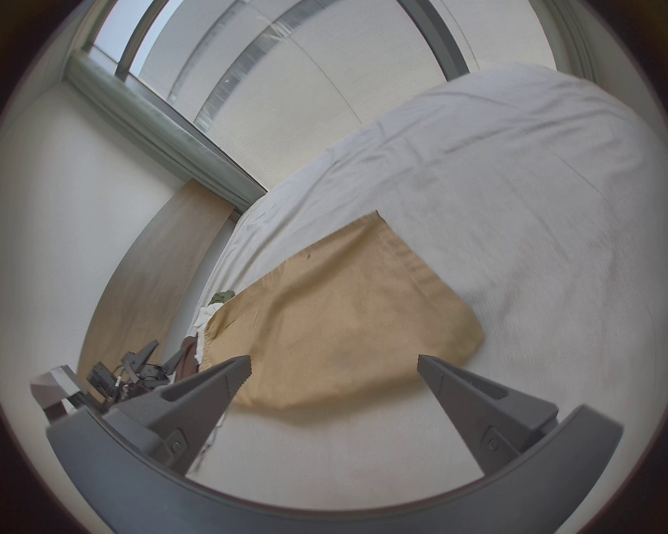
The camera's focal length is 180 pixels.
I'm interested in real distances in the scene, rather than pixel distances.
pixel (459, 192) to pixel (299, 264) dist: 264 millimetres
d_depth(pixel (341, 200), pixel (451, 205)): 188 millimetres
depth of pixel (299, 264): 284 millimetres
